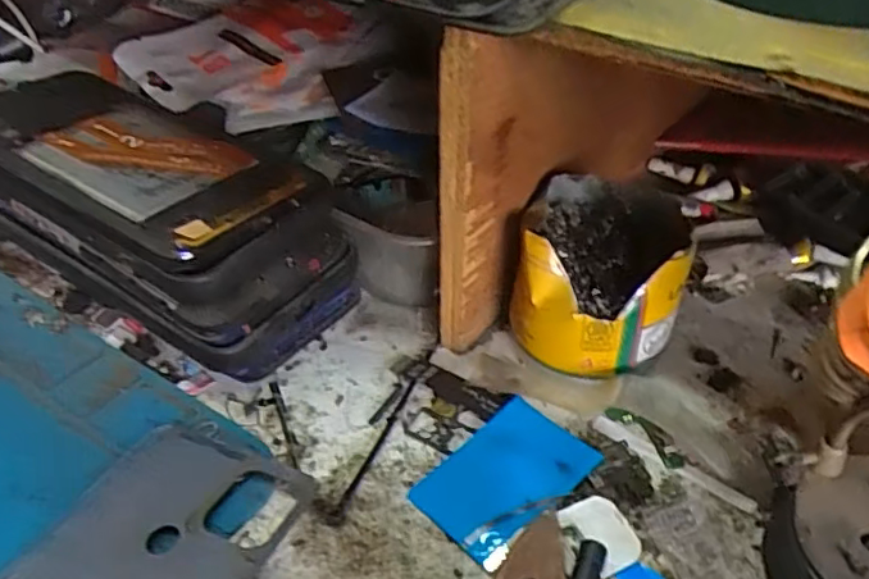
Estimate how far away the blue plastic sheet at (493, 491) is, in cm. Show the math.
Edges: (446, 535), (565, 429)
Actual size ≈ 5.5 cm
Size in pixels = √((565 − 446)² + (535 − 429)²) = 159 px
Focal length ≈ 720 px
Distance = focal length × actual size / size in pixels = 720 × 5.5 / 159 = 24.9 cm
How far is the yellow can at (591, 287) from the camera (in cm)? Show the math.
Edges: (596, 176), (596, 378)
Actual size ≈ 8.0 cm
Size in pixels = 378 − 176 = 202 px
Distance = focal length × actual size / size in pixels = 720 × 8.0 / 202 = 28.5 cm
